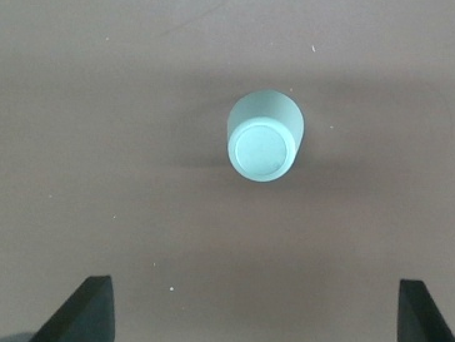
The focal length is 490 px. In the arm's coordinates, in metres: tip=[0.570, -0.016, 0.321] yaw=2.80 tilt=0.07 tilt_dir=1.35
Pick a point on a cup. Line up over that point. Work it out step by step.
Cup: at (263, 137)
Where the gripper would land: (274, 133)
Offset right in the picture ≈ -0.010 m
Offset up in the picture ≈ -0.002 m
Picture right, in the arm's axes = (cos(yaw), sin(yaw)) = (cos(2.80), sin(2.80)) = (-0.942, 0.335)
Picture up, in the arm's axes = (-sin(yaw), cos(yaw)) = (-0.335, -0.942)
Move = offset right × picture right + offset up × picture up = -0.010 × (-0.942, 0.335) + (-0.002) × (-0.335, -0.942) = (0.010, -0.001) m
Target = tip + move = (0.570, -0.016) + (0.010, -0.001) = (0.580, -0.017) m
Length of the move = √(0.010² + (-0.001)²) = 0.010 m
Lined up before the move (within 0.02 m)? 0.010 < 0.02, so yes
